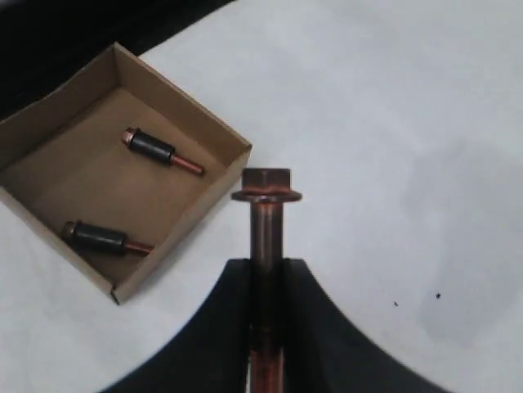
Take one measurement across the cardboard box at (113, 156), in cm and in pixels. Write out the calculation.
Physical span ~ 14.9 cm
Edge pixels: (42, 236), (176, 87)
Apparent span = sqrt((176 - 42)**2 + (236 - 87)**2) = 200 px
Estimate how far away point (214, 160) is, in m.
0.363
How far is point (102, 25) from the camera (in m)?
0.407
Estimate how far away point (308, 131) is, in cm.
39.9
